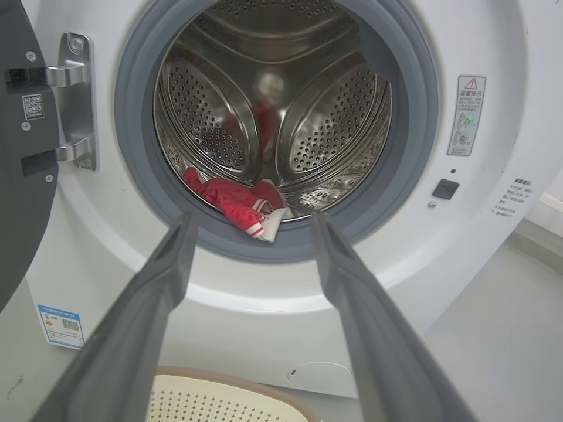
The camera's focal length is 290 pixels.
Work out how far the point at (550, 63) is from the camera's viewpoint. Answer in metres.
0.256

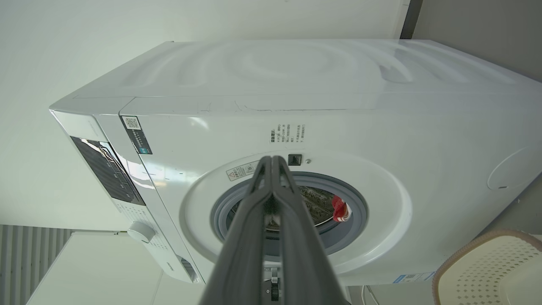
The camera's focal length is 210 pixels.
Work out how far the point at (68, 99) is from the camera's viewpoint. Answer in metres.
0.313

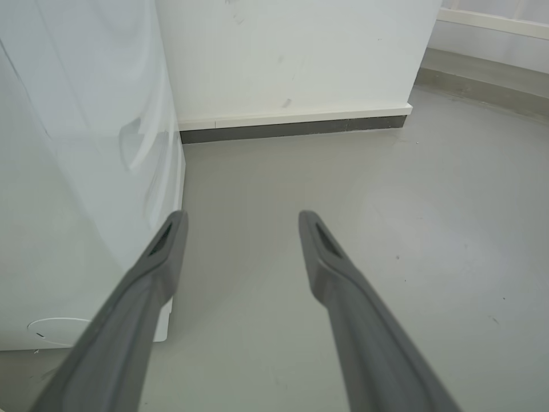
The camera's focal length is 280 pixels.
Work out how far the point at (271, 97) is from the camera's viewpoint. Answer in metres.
0.794

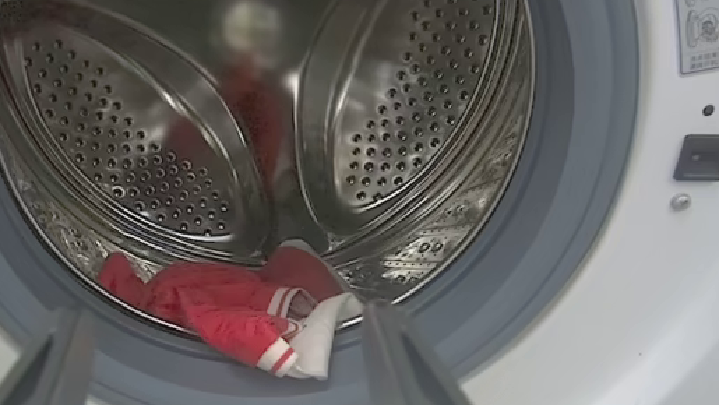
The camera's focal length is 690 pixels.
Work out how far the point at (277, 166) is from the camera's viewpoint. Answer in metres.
0.739

